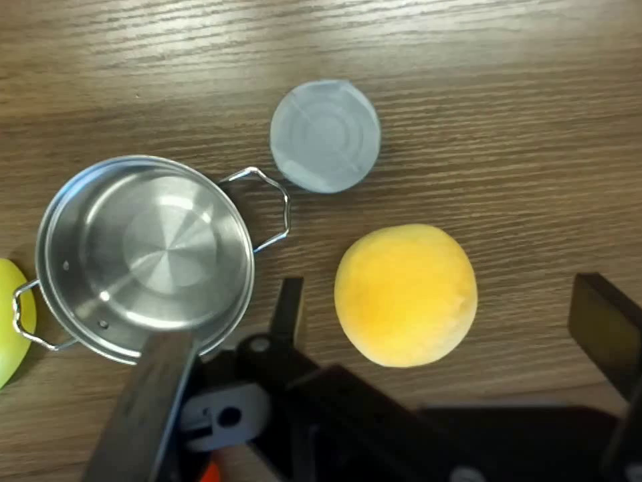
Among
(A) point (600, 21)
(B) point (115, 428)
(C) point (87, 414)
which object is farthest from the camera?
(C) point (87, 414)

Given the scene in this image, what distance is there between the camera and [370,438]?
0.080 meters

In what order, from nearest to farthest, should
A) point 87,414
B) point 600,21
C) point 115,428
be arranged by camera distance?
1. point 115,428
2. point 600,21
3. point 87,414

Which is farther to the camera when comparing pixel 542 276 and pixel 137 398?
pixel 542 276

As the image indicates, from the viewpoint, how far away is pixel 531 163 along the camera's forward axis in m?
0.251

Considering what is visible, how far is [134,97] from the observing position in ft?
0.831

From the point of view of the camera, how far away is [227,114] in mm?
253

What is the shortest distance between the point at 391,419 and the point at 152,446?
0.041 metres

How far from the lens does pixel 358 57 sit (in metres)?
0.245

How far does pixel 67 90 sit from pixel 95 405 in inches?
6.71

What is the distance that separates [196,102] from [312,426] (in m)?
0.201

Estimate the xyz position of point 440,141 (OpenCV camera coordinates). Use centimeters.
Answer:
(6.2, -5.2, 25.1)

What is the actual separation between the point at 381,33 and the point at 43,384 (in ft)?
0.864

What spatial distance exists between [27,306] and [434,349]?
0.671 ft

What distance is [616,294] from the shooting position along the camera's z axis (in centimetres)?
13.6

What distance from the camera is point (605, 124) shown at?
246mm

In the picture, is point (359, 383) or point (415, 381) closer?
point (359, 383)

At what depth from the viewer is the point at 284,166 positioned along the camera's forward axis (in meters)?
0.189

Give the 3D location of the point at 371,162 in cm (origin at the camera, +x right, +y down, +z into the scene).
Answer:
(2.0, -3.0, 18.8)

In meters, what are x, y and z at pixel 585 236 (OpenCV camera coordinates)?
(0.143, -0.002, 0.257)

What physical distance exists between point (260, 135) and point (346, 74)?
53mm

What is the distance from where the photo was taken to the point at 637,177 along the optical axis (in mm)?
250
